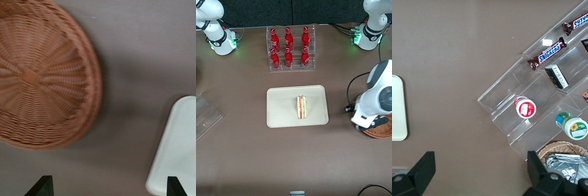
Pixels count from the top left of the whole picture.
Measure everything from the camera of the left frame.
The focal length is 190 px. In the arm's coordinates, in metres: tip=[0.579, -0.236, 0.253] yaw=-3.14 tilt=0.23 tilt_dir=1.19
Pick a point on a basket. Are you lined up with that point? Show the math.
Basket: pixel (25, 69)
Where the gripper would land: (130, 95)
Error right in the picture ~ -0.207 m
Error up in the picture ~ 0.056 m
Picture right, in the arm's axes = (cos(yaw), sin(yaw)) = (cos(-3.14), sin(-3.14)) = (-1.000, -0.002)
Picture up, in the arm's axes = (-sin(yaw), cos(yaw)) = (0.002, -1.000)
Move = error right * picture right + error up * picture up = -0.207 * (-1.000, -0.002) + 0.056 * (0.002, -1.000) = (0.207, -0.056) m
Goal = tip + move = (0.579, -0.236) + (0.207, -0.056) = (0.786, -0.292) m
Length of the move = sqrt(0.207**2 + (-0.056)**2) = 0.214 m
Lined up (within 0.02 m)? 0.214 >= 0.02, so no
